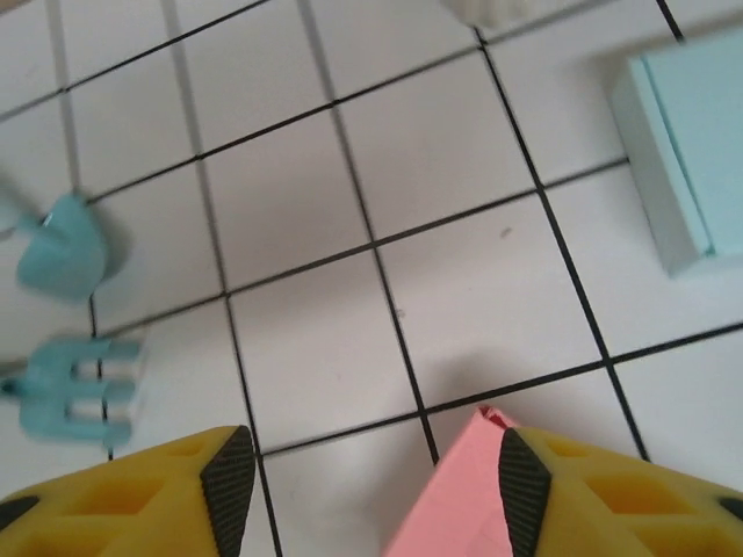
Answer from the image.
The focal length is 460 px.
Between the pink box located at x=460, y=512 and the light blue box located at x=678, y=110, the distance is 0.209 m.
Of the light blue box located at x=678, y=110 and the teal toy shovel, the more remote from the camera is the teal toy shovel.
